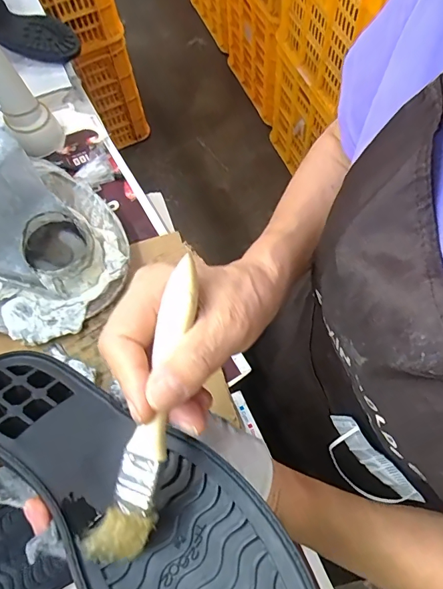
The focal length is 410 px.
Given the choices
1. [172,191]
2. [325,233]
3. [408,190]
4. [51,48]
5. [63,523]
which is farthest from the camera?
[172,191]

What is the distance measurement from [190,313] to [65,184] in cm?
38.8

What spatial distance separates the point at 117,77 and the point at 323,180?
1318 millimetres

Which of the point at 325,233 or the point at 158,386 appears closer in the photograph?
the point at 158,386

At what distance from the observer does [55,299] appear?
1.449 feet

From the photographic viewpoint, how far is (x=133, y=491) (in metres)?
0.186

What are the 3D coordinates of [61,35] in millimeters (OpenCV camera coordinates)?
(-235, -381, 646)

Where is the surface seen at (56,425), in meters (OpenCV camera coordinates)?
(-0.095, 0.076, 0.234)

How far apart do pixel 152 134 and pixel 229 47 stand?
47.4 centimetres

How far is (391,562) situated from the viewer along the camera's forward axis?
0.801ft

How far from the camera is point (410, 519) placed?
256mm

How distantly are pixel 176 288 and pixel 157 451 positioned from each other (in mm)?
77

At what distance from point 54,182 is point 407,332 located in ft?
1.520

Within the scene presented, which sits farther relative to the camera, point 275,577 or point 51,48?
point 51,48

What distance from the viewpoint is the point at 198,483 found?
0.677ft

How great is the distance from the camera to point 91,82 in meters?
1.379

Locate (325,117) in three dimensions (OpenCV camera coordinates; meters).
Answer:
(0.278, -0.473, 1.150)

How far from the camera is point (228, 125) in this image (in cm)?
164.8

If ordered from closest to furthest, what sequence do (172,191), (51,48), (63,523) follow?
(63,523) → (51,48) → (172,191)

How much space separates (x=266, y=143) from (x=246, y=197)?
10.39 inches

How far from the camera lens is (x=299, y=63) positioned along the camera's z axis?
3.860 feet

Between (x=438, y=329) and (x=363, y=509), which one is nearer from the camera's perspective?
(x=438, y=329)

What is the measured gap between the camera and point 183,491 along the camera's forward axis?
20.7 cm
